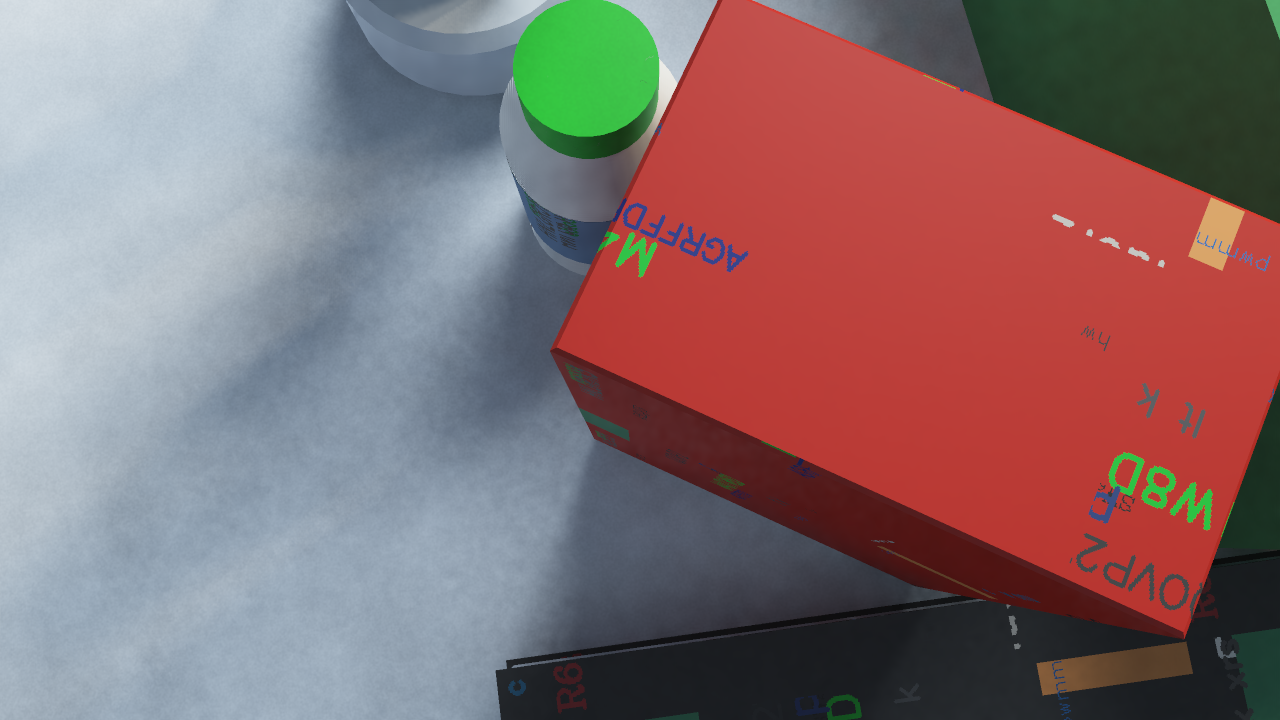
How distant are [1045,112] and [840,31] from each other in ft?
0.221

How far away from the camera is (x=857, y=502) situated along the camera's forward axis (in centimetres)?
16.3

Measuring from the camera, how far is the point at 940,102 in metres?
0.158

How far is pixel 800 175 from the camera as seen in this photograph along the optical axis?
0.157 m

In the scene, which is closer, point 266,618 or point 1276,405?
point 1276,405

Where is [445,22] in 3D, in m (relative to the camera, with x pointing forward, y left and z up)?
(0.281, 0.051, 0.089)

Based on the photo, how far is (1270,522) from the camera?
0.228 meters

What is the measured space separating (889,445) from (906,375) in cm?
1.0

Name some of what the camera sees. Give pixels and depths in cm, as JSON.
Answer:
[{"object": "box", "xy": [930, 329], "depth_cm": 15.3}]

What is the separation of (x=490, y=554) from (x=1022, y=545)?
0.176 metres

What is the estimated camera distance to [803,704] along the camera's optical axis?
0.872ft

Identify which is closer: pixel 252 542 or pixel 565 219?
pixel 565 219

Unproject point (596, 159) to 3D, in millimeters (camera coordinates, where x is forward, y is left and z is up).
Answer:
(229, 9, 43)

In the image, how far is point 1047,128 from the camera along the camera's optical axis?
0.517 ft

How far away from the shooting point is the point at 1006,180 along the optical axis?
0.156m

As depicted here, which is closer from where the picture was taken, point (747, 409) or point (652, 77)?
point (747, 409)

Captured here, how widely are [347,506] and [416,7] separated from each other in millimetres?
137

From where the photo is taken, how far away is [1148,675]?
267 mm
